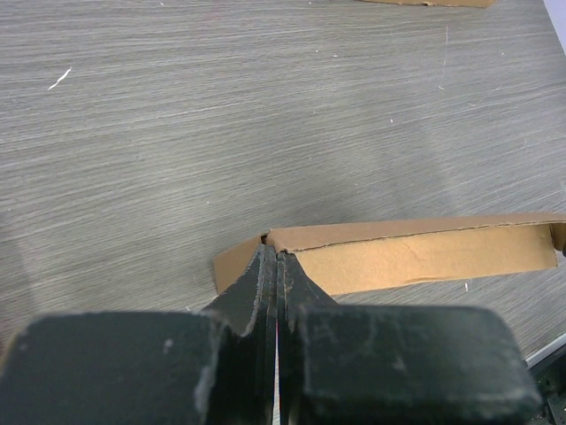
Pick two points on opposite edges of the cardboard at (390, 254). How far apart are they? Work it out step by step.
Real size ≈ 3.5 cm
Opposite edges: (388, 221), (393, 287)
Size in the image = √((393 - 388)² + (287 - 221)²) = 66 px
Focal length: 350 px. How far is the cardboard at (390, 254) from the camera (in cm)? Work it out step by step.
Distance from the camera = focal length × real size / size in the image = 350 × 3.5 / 66 = 18.6 cm
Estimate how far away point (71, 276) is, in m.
0.241
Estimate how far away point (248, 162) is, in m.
0.306
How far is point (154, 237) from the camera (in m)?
0.266
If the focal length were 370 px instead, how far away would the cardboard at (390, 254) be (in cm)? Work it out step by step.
Distance from the camera = focal length × real size / size in the image = 370 × 3.5 / 66 = 19.6 cm
